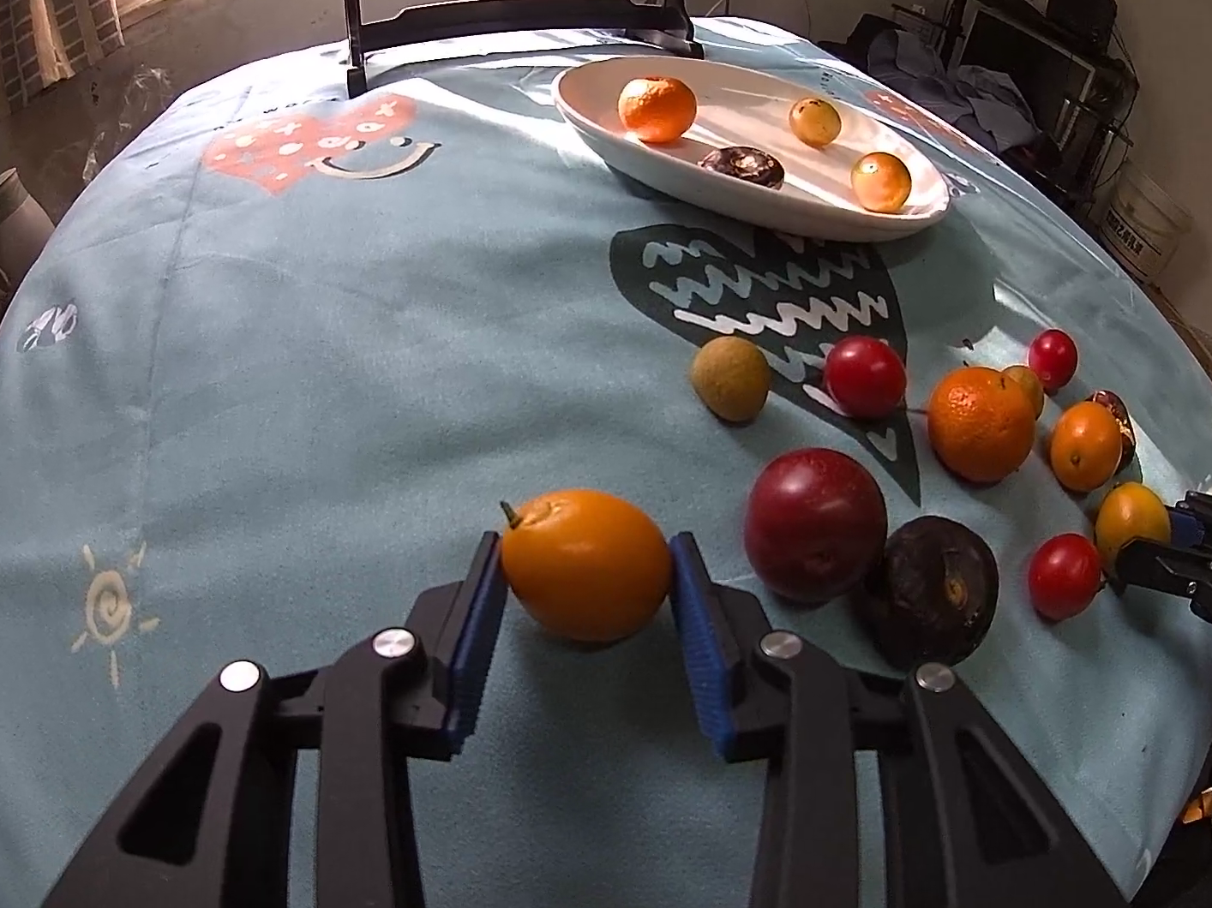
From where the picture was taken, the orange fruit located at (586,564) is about 103 millimetres away.
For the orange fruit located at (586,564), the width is 37 millimetres.
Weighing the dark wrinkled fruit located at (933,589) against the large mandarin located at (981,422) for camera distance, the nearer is the dark wrinkled fruit.
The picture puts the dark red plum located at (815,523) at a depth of 112 millimetres.
